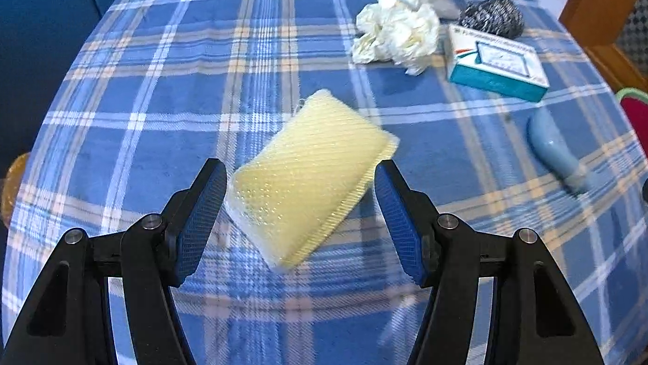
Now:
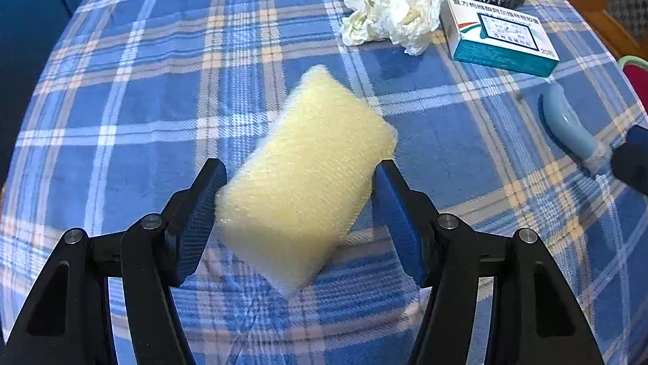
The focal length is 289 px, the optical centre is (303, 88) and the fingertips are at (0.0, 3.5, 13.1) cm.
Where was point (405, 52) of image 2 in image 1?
[406, 72]
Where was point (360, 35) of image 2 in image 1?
[367, 55]
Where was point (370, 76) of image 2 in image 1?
[373, 90]
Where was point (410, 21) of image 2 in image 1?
[410, 45]
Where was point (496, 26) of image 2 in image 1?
[491, 54]
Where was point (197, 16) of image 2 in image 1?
[225, 26]
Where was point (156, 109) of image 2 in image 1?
[183, 102]
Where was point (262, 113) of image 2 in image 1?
[278, 114]
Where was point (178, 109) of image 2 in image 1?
[203, 104]
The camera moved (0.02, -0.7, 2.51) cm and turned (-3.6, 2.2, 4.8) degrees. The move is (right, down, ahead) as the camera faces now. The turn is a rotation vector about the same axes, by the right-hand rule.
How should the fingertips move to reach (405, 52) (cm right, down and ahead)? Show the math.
Match in image 1: (406, 72)
Lens distortion: small
With the camera's turn undone = (406, 72) rotated by (3.6, -2.2, -4.8) degrees = (392, 46)
Disparity in x = 392 - 405 = -13 px
Pixels from centre = 392 - 303 = 89 px
Depth = (focal length * move right - pixels from centre * move ahead) / disparity = (289 * 0.02 - 89 * 2.51) / (-13) = (5.78 - 223.39) / (-13) = -217.61 / (-13) = 16.7 cm
Right of the camera ≈ 6.2 cm
Down from the camera ≈ -2.2 cm
From the fingertips = (right, down, depth) - fingertips = (6.2, -2.2, 16.7) - (0.0, 3.5, 13.1) = (6.2, -5.7, 3.6) cm
If I closed now, would that point be between the fingertips? no
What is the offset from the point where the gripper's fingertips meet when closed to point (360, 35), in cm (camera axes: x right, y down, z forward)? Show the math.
Match in image 1: (367, 55)
Lens distortion: small
With the camera's turn undone = (367, 55) rotated by (3.6, -2.2, -4.8) degrees = (352, 32)
Disparity in x = 352 - 360 = -8 px, too small to triangulate
Estimated depth ≈ 17.0 cm
Right of the camera = (x - centre x) * depth / focal length = (360 - 303) * 17.0 / 289 = 3.4 cm
Down from the camera = (y - centre y) * depth / focal length = (35 - 88) * 17.0 / 289 = -3.1 cm
From the fingertips = (right, down, depth) - fingertips = (3.4, -3.1, 17.0) - (0.0, 3.5, 13.1) = (3.4, -6.6, 3.9) cm
If I closed now, would that point be between the fingertips? no
